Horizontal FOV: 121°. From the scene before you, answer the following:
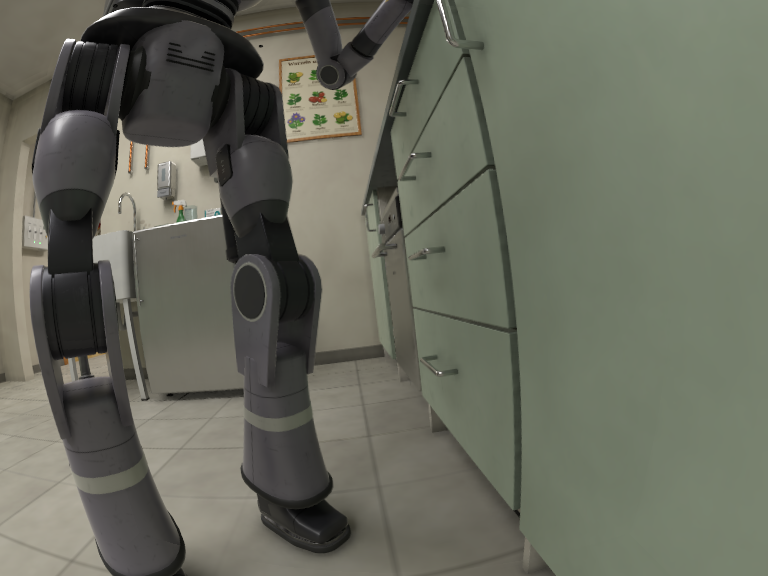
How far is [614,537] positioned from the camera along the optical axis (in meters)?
0.19

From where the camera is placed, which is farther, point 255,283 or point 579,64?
point 255,283

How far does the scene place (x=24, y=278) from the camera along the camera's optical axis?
7.345ft

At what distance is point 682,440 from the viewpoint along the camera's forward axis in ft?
0.48

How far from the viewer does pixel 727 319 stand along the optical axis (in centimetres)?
11.9

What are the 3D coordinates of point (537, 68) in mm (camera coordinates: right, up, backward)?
(128, 184, -246)

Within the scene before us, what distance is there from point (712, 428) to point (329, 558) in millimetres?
574

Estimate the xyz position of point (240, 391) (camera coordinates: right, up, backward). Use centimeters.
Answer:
(-70.5, -50.9, -163.7)

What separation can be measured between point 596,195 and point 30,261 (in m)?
4.19

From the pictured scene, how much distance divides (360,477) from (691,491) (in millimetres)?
742

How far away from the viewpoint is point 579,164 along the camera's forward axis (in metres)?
0.23

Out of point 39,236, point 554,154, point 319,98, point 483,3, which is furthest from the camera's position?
point 39,236

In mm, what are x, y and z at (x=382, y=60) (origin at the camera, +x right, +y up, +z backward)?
(-11, 1600, -2205)

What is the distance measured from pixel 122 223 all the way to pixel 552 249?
261.3 centimetres

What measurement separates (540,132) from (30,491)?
129.8 cm

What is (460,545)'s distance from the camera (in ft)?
1.57

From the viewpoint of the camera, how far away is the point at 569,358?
10.66 inches

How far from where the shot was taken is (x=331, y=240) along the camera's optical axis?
2.16m

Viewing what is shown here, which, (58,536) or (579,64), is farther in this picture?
(58,536)

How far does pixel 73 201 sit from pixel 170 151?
2.23 m

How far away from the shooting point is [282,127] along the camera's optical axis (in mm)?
577

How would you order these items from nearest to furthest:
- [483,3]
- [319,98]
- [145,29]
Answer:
[483,3] < [145,29] < [319,98]

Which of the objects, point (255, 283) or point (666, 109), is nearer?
point (666, 109)
